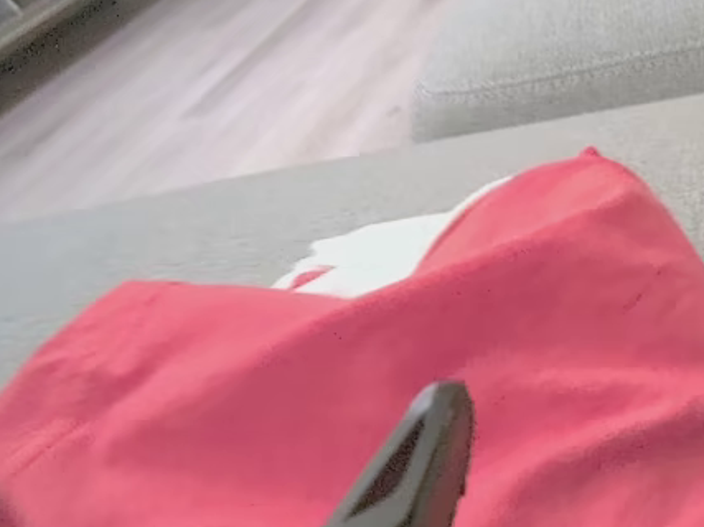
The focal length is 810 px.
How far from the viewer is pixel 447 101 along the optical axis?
55.9 cm

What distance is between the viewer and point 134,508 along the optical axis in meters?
0.17

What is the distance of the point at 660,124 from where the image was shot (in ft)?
0.99

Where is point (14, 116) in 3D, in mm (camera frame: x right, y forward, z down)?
(-841, 2547, -375)

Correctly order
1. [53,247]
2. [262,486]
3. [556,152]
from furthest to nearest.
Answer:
[53,247] > [556,152] > [262,486]

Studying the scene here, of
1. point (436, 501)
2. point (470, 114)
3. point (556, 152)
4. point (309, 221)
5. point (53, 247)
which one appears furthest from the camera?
point (470, 114)

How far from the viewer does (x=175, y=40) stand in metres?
2.58

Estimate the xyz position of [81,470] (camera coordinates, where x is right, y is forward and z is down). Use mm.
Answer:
(-50, 177, 40)

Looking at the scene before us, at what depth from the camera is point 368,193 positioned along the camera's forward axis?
360mm

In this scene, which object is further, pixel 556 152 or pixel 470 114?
pixel 470 114

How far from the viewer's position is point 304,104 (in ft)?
5.69

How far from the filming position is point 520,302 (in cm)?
14.8

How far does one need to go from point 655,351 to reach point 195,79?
2.12 metres

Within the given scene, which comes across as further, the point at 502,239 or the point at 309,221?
the point at 309,221

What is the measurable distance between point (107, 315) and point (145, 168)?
1627 mm

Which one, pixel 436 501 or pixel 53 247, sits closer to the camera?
pixel 436 501

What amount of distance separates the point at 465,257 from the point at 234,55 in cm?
214.4

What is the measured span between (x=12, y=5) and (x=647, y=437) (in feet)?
9.72

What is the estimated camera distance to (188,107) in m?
2.02

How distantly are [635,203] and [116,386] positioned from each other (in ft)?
0.38

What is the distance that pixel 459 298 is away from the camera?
151mm

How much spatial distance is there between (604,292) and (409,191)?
0.20m

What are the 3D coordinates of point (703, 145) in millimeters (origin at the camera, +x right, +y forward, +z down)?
(121, 273, -44)
